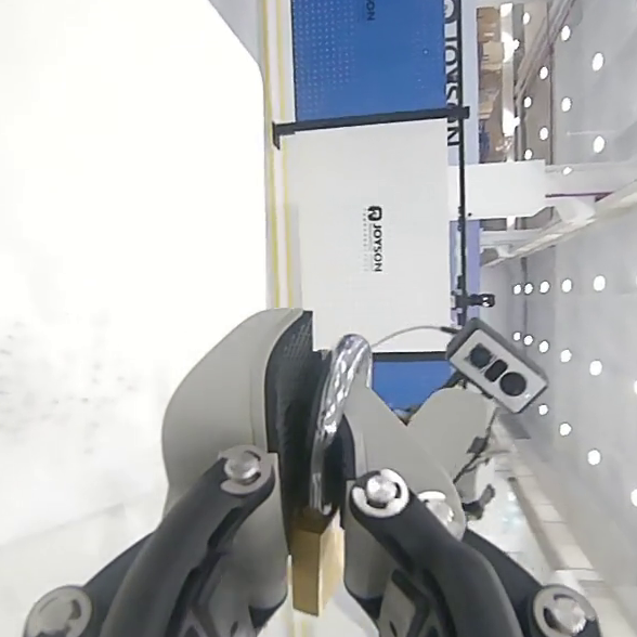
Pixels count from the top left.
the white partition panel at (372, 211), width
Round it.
93 centimetres.
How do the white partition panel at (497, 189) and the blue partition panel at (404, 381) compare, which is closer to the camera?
The blue partition panel.
